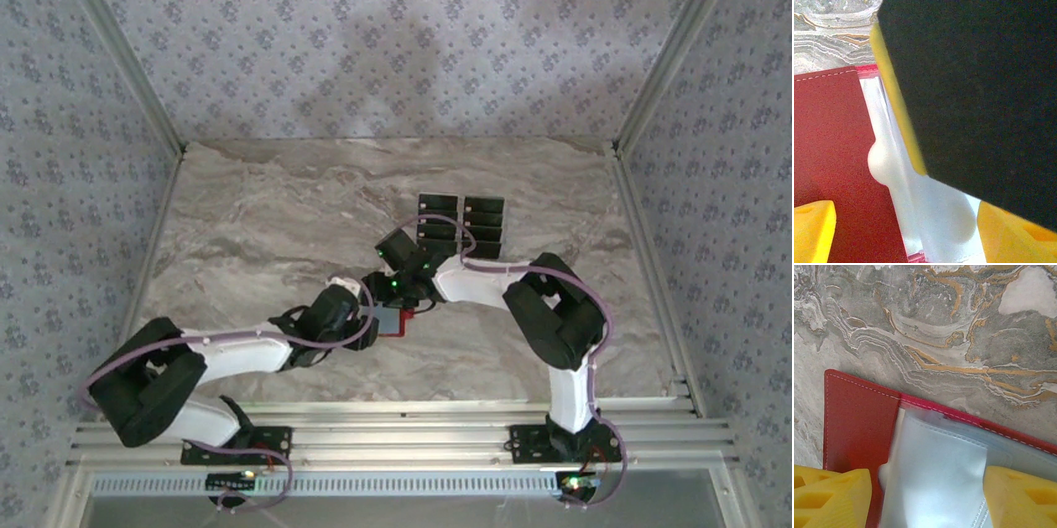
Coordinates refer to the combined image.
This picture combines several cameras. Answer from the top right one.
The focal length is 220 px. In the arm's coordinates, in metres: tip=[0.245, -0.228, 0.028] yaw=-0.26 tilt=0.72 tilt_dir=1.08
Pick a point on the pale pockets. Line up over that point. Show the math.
Pale pockets: at (939, 219)
Going straight down, the gripper lands at: (902, 210)
Offset right in the image ≈ 0.018 m
Offset up in the image ≈ -0.005 m
Image right, in the arm's axes = (cos(yaw), sin(yaw)) = (cos(-0.26), sin(-0.26)) = (0.966, -0.257)
Image up, in the arm's axes = (-sin(yaw), cos(yaw)) = (0.257, 0.966)
Move = offset right * image right + offset up * image up = 0.018 * (0.966, -0.257) + (-0.005) * (0.257, 0.966) = (0.016, -0.009) m
Goal = tip + move = (0.245, -0.228) + (0.016, -0.009) = (0.261, -0.237) m
Length of the move = sqrt(0.016^2 + (-0.009)^2) = 0.018 m
Lined up already (within 0.02 m)? 0.018 < 0.02, so yes
